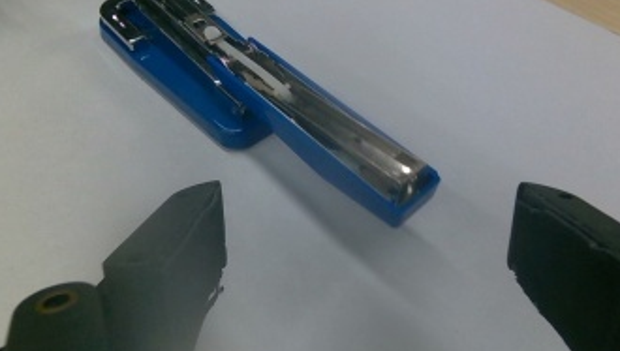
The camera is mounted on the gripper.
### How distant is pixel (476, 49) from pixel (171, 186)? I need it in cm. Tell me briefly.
Straight line: 19.4 centimeters.

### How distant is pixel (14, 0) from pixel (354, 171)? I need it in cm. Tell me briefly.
Straight line: 25.6 centimeters.

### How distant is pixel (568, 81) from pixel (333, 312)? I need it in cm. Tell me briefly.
Straight line: 19.5 centimeters.

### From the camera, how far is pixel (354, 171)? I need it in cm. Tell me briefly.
14.5 centimeters from the camera.

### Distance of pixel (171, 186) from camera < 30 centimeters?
yep

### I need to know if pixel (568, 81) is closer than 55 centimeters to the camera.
yep

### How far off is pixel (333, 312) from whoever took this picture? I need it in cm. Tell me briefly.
I'd say 14.9 centimeters.

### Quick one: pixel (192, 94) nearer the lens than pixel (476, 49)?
yep

